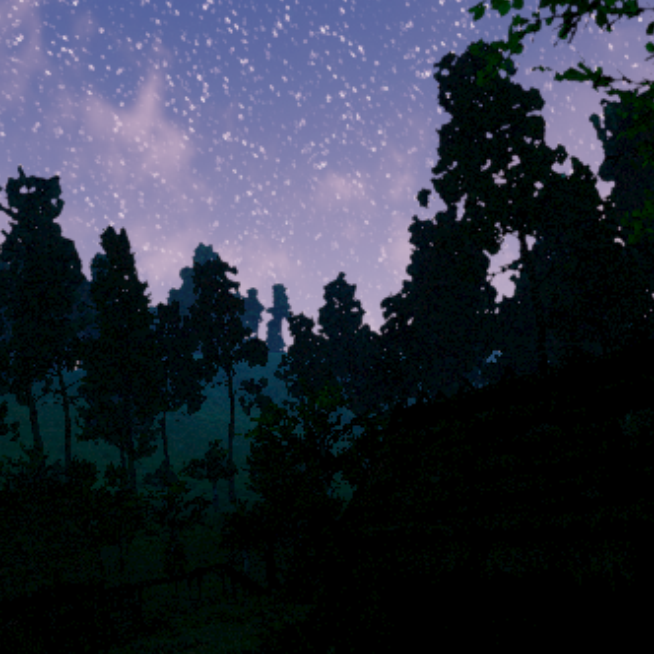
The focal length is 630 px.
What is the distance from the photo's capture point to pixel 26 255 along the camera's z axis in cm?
7135

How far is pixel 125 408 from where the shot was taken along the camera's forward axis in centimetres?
6940

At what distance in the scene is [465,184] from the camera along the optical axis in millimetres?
76904

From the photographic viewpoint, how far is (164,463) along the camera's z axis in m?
75.5
